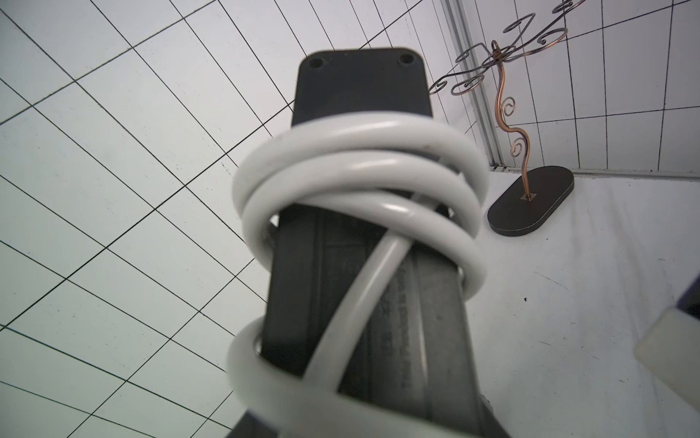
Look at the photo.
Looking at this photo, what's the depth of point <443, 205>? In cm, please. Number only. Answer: 7.1
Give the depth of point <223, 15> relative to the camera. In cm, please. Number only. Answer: 37.3
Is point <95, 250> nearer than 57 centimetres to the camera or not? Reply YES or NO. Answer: YES
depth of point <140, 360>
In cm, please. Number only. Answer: 40.1
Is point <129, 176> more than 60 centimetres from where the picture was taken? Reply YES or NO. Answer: NO
